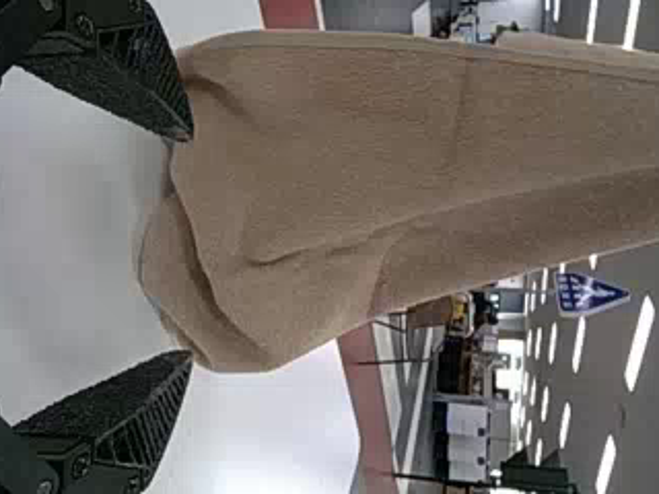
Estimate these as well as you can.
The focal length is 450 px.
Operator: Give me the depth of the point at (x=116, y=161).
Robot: 322 millimetres
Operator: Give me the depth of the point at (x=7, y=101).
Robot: 258 millimetres
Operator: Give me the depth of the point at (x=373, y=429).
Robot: 4285 millimetres
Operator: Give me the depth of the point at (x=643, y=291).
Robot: 4467 millimetres
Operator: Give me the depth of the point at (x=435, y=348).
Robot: 8375 millimetres
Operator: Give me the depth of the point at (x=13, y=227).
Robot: 261 millimetres
